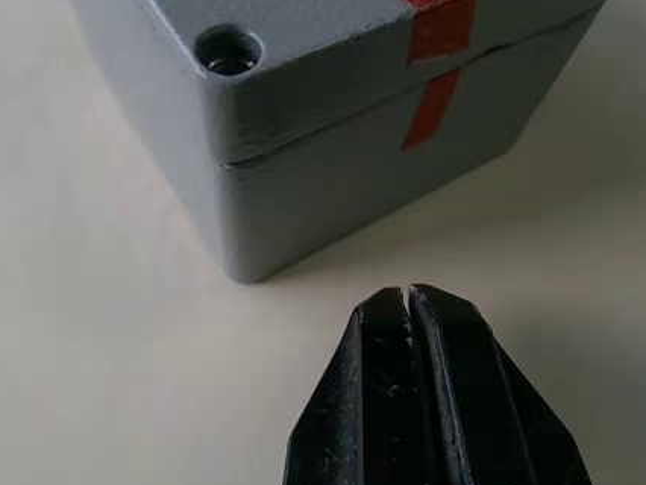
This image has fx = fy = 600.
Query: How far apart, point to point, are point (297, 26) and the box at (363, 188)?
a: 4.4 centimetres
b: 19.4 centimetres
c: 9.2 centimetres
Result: a
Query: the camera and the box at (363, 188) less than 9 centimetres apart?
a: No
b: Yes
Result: a
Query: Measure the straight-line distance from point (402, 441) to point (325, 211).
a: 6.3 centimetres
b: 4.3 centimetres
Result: a
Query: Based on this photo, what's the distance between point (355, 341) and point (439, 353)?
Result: 1.1 centimetres
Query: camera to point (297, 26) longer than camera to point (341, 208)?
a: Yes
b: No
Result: b
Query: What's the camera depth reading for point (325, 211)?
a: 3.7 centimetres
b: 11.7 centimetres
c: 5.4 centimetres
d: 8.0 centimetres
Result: b
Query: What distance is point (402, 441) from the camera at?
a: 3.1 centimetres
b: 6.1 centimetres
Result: b
